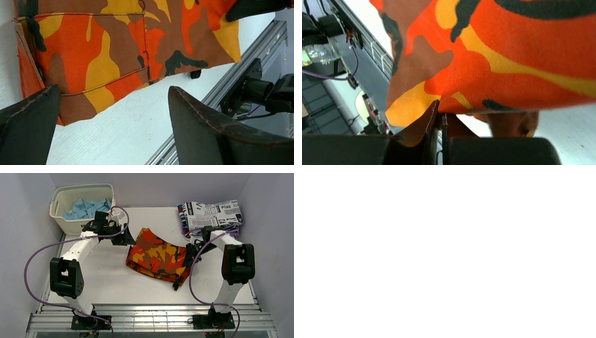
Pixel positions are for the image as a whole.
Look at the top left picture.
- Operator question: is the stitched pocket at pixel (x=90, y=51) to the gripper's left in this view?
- yes
